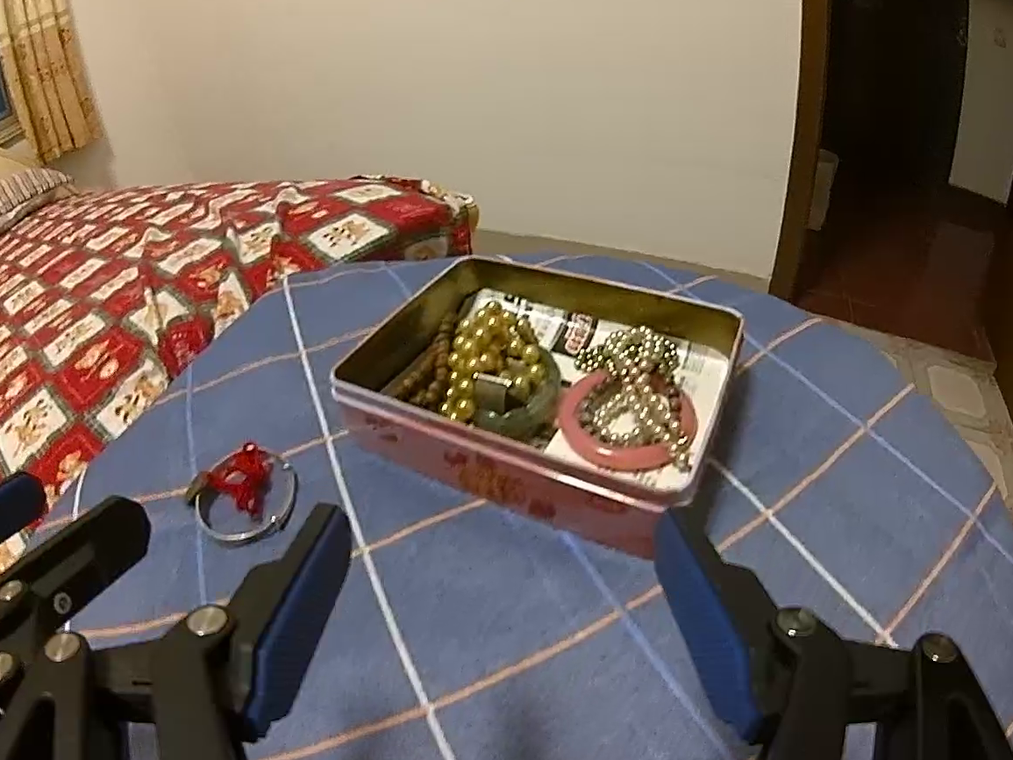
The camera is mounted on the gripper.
> The pink tin box at pixel (609,507): how wide?
approximately 0.204 metres
> closer one? the dark doorway at pixel (897,258) / the pink tin box at pixel (609,507)
the pink tin box
